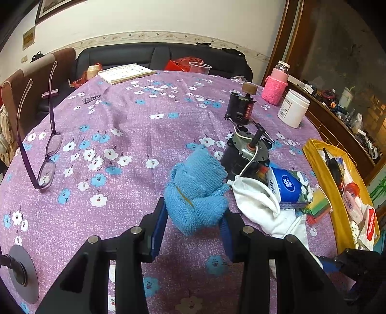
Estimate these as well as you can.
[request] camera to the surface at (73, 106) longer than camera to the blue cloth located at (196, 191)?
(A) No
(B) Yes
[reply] B
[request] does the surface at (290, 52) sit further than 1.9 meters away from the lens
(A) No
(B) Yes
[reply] A
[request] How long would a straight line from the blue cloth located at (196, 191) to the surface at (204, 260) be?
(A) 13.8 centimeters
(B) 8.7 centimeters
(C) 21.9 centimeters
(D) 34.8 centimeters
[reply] B
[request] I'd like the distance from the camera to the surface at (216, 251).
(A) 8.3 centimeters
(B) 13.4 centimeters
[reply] B
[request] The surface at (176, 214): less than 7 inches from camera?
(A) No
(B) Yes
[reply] B
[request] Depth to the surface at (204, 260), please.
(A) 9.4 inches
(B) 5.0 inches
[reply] B
